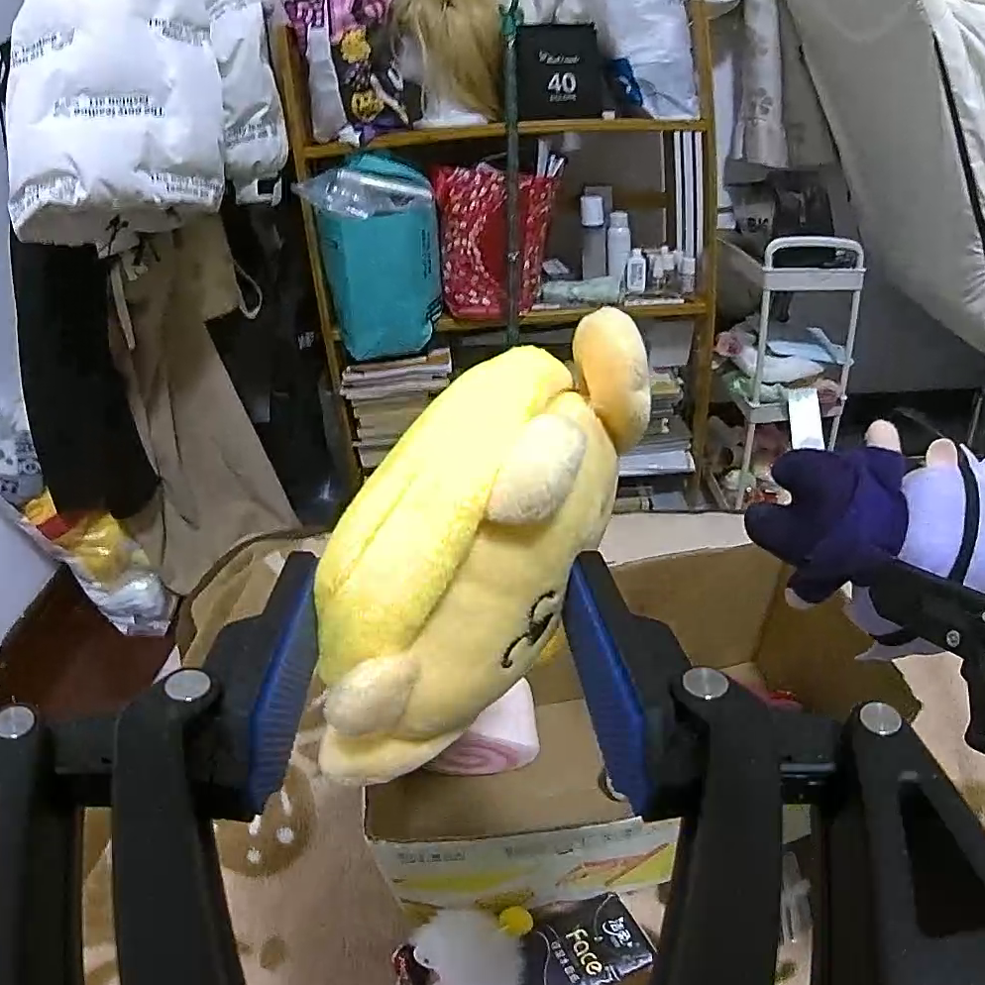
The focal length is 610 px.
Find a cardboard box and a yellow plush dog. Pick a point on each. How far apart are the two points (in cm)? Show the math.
Cardboard box: at (539, 835), depth: about 17.7 cm
Yellow plush dog: at (445, 567), depth: about 10.1 cm
Offset across the image: about 12.9 cm
Depth offset = 17.7 - 10.1 = 7.6 cm
Straight-line distance = sqrt(offset across the image^2 + depth offset^2) = sqrt(12.9^2 + 7.6^2) = 15.0 cm
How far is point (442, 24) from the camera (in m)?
0.849
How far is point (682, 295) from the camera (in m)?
1.027
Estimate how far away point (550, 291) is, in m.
1.051
